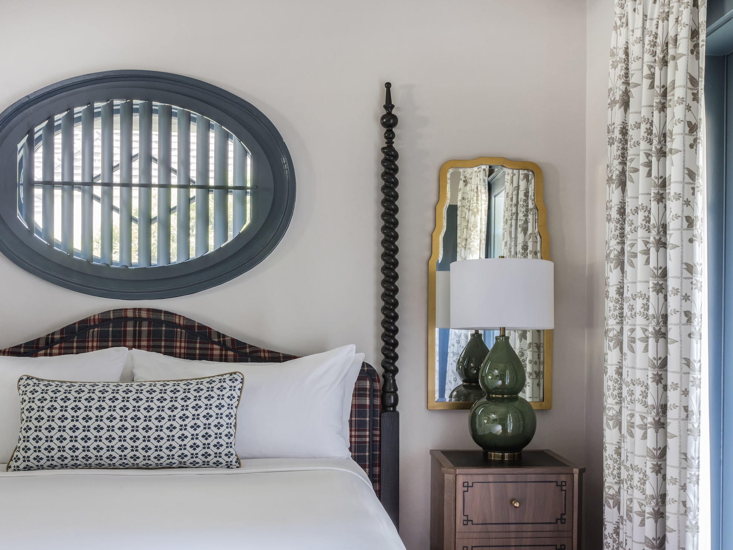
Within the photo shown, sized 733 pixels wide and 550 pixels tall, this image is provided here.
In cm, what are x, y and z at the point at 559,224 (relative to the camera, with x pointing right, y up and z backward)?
(89, 23, -265)

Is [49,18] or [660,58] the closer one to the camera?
[660,58]

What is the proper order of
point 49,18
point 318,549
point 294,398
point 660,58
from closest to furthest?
point 318,549, point 660,58, point 294,398, point 49,18

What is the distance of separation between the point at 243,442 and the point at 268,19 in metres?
1.83

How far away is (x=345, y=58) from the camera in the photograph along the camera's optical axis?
8.56 feet

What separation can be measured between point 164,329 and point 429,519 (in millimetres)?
1403

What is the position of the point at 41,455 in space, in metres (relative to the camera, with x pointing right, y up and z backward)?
(-1.01, -0.56, -1.80)

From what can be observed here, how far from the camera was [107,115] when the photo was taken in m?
2.51

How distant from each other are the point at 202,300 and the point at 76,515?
124cm

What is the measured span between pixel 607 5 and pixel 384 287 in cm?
156

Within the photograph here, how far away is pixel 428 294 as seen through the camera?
8.41 feet

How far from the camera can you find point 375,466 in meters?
2.41

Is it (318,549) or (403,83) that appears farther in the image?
(403,83)

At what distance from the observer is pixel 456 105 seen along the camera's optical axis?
104 inches

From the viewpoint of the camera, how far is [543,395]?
257 centimetres

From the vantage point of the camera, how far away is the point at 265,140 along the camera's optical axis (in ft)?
8.35

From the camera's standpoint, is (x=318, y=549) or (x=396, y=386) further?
(x=396, y=386)

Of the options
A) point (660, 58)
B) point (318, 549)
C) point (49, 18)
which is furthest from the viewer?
point (49, 18)

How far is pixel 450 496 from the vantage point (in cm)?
215

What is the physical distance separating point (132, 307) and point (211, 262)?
0.39m

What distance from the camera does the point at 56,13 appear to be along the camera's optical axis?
99.4 inches

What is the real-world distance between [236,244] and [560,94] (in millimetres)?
1641

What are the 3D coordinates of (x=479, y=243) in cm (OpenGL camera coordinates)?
(51, 14, -257)
